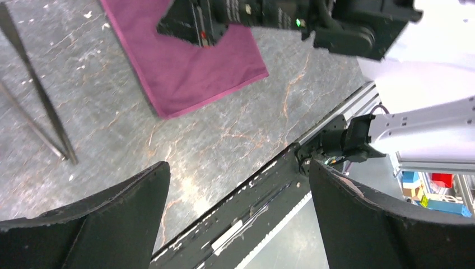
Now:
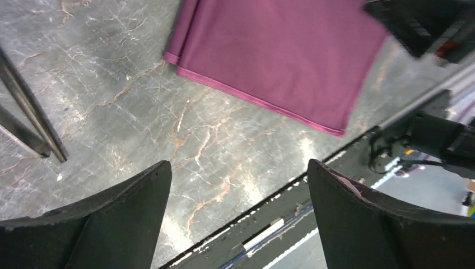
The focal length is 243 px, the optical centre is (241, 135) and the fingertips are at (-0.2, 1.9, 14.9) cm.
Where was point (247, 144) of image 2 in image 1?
[199, 155]
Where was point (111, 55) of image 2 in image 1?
[107, 100]
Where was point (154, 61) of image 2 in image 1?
[132, 103]
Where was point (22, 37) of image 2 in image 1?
[61, 93]
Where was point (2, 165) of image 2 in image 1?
[36, 168]
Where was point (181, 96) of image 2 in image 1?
[150, 122]
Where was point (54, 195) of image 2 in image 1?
[66, 192]
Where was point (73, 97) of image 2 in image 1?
[84, 124]
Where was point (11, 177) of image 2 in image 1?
[40, 177]
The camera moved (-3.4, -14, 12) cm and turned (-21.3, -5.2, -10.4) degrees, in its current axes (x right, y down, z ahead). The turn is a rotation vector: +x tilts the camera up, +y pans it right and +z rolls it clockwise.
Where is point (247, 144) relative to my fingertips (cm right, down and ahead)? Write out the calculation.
In image 1: (199, 155)
Lens distortion: small
Corrected for the turn = (199, 155) rotated by (21.3, 5.2, 10.4) degrees = (226, 57)
Disparity in y = 57 - 144 = -87 px
Pixels from centre = 57 - 135 = -78 px
Depth = (focal length × move down - pixels from centre × move ahead) / disparity = (243 × (-14) - (-78) × 12) / (-87) = (-3402 - (-936)) / (-87) = -2466 / (-87) = 28.3 cm
Right of the camera = (x - centre x) × depth / focal length = (247 - 241) × 28.3 / 243 = 0.7 cm
Down from the camera = (y - centre y) × depth / focal length = (144 - 135) × 28.3 / 243 = 1.0 cm
Offset = (right, down, depth) - fingertips = (0.7, 1.0, 28.3) - (-0.2, 1.9, 14.9) = (0.9, -0.9, 13.4) cm
Between the fingers? no
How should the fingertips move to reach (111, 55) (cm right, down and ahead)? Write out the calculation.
In image 1: (107, 100)
Lens distortion: small
Corrected for the turn = (107, 100) rotated by (21.3, 5.2, 10.4) degrees = (135, -24)
Disparity in y = -24 - 55 = -79 px
Pixels from centre = -24 - 135 = -159 px
Depth = (focal length × move down - pixels from centre × move ahead) / disparity = (243 × (-14) - (-159) × 12) / (-79) = (-3402 - (-1908)) / (-79) = -1494 / (-79) = 18.9 cm
Right of the camera = (x - centre x) × depth / focal length = (111 - 241) × 18.9 / 243 = -10.1 cm
Down from the camera = (y - centre y) × depth / focal length = (55 - 135) × 18.9 / 243 = -6.2 cm
Offset = (right, down, depth) - fingertips = (-10.1, -6.2, 18.9) - (-0.2, 1.9, 14.9) = (-9.9, -8.1, 4.0) cm
Between the fingers? no
